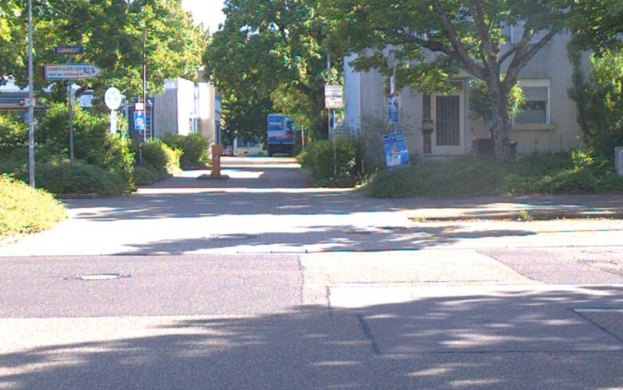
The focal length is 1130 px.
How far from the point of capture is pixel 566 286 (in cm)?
1154

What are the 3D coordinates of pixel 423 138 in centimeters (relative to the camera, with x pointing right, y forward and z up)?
(370, 3739, 179)

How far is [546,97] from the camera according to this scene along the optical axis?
37489mm

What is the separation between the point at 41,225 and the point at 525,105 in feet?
83.8

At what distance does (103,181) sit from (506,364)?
20.7 m

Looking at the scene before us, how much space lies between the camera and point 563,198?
24930 mm

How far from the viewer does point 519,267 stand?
13535 millimetres

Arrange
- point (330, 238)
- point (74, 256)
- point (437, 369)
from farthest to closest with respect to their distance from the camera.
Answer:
point (330, 238) → point (74, 256) → point (437, 369)

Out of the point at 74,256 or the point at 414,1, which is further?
the point at 414,1

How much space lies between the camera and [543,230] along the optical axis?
62.0 feet

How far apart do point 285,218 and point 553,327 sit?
12.4 metres

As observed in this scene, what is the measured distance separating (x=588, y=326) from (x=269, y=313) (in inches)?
109

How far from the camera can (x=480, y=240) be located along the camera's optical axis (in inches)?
697

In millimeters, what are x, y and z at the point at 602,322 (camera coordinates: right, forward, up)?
(2359, 9181, -982)

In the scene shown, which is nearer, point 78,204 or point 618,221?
point 618,221

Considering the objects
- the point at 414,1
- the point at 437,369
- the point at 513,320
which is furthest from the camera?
the point at 414,1

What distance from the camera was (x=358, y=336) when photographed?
28.6 ft

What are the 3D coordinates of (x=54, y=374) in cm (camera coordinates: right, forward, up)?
(-166, 743, -110)

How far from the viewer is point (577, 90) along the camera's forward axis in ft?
123

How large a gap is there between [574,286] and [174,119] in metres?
57.6

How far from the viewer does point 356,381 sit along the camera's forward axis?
23.8 ft

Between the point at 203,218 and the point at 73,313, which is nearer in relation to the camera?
the point at 73,313

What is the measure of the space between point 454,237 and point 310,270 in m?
5.37
